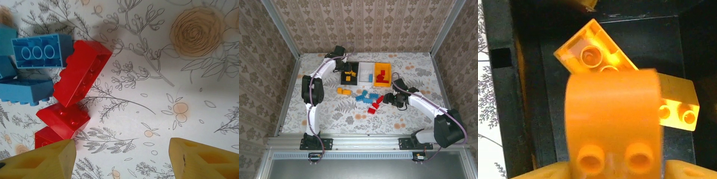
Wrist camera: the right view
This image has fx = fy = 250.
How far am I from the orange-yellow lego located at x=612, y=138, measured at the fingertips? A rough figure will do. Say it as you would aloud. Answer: Two centimetres
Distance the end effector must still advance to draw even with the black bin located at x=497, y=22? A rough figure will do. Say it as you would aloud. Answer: Two centimetres
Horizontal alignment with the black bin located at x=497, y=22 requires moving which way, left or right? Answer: Left
